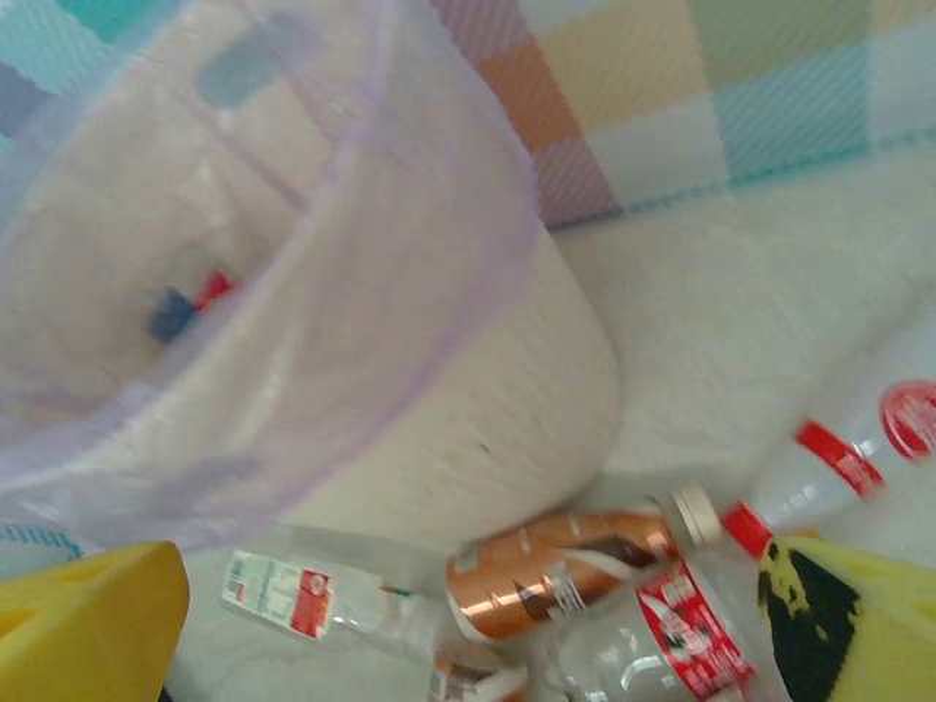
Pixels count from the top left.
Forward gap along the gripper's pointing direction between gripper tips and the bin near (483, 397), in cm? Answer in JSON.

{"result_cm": 14.0}

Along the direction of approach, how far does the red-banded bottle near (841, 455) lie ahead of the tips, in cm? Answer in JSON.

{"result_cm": 16.8}

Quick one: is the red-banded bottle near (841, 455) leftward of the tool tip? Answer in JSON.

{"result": false}

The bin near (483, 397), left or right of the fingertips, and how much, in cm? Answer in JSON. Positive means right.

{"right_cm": 0.7}

